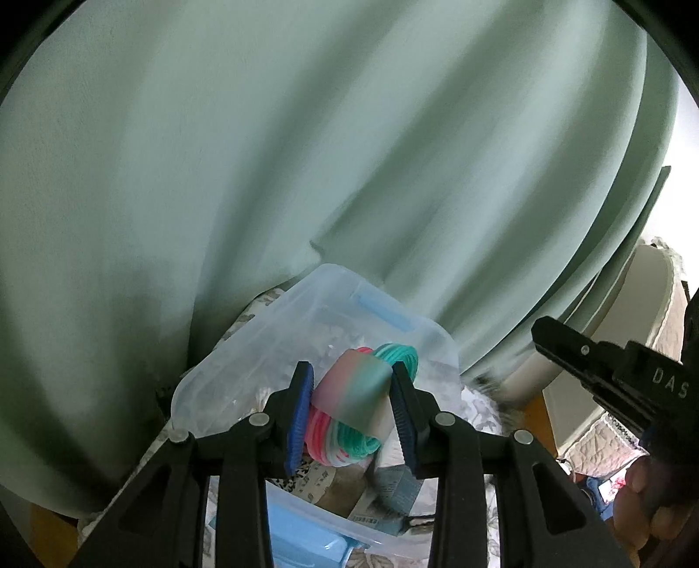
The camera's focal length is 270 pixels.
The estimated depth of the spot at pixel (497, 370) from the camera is 52.8cm.
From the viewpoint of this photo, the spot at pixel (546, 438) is 41.6cm away.
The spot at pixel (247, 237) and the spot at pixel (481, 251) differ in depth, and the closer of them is the spot at pixel (247, 237).
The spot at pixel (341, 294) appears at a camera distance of 35.5cm.
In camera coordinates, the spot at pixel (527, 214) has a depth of 37.8cm.
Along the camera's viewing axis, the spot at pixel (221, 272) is 38.0cm out.
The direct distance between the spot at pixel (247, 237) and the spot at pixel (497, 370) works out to 57.1cm.
